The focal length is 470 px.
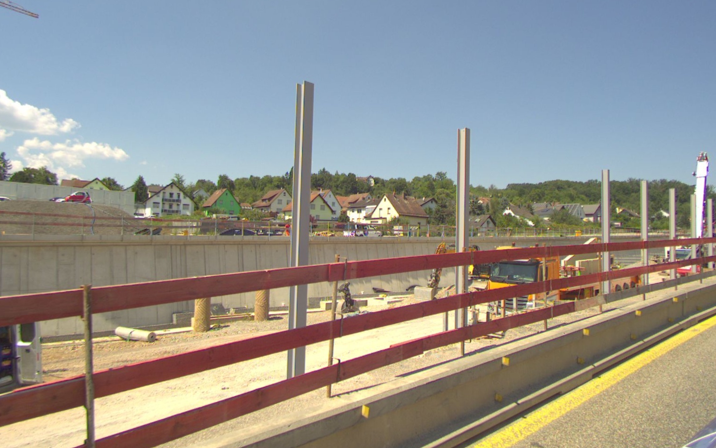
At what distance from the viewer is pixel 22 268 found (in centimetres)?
2209

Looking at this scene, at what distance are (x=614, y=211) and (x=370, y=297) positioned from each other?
2110cm

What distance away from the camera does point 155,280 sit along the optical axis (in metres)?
27.1

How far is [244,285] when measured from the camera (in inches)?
1237

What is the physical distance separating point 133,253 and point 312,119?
22.5 metres

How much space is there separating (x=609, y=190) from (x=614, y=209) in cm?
71

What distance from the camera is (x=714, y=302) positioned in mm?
8174

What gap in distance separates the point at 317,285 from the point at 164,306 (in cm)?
1168

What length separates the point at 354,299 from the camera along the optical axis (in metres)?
33.3

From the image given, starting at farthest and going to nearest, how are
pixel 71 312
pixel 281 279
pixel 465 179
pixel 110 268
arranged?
pixel 281 279 → pixel 110 268 → pixel 71 312 → pixel 465 179

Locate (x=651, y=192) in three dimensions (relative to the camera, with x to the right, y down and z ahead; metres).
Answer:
(13.18, -1.39, 22.14)

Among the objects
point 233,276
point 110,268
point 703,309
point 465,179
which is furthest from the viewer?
point 233,276

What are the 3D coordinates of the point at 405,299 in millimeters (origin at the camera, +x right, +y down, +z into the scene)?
(3360, 5200, 33958)

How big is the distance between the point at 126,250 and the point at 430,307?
61.5ft

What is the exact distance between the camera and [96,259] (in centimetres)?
2471

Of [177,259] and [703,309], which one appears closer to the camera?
[703,309]

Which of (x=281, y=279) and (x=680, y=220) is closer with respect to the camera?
(x=680, y=220)

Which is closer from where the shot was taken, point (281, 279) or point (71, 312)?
point (71, 312)

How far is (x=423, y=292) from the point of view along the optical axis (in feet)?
111

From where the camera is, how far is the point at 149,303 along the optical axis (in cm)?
2654

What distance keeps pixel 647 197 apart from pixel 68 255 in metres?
28.6

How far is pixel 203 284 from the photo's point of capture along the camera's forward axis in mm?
26341

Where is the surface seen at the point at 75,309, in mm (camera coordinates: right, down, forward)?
(-14778, 4322, 23415)
